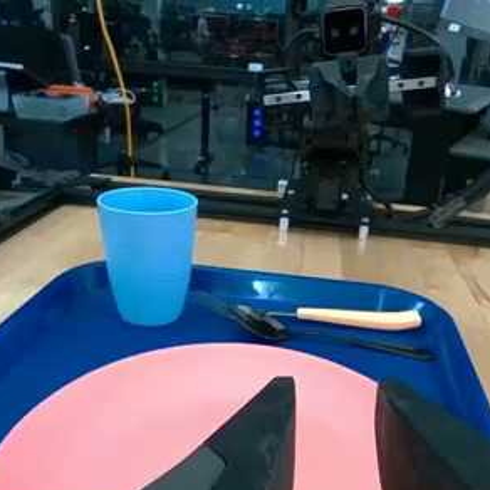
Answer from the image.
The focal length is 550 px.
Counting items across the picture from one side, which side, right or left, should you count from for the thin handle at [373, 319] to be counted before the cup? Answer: right
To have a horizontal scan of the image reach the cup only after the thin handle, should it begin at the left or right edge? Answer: right
